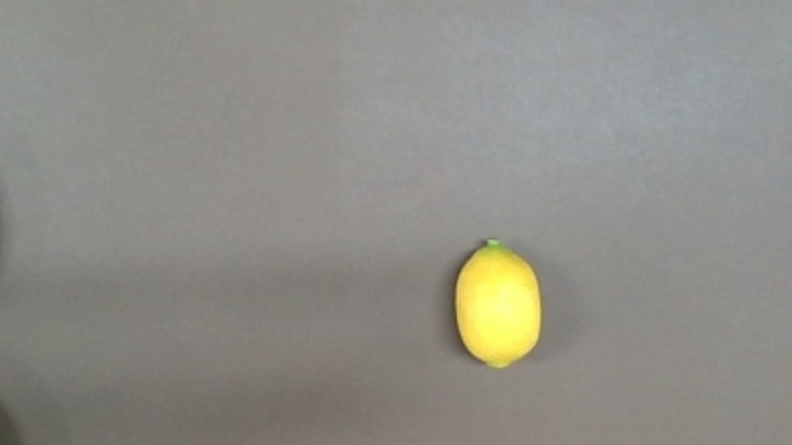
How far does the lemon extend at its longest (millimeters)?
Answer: 89 millimetres
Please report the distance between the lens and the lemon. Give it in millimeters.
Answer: 546 millimetres
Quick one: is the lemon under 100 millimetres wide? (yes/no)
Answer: yes
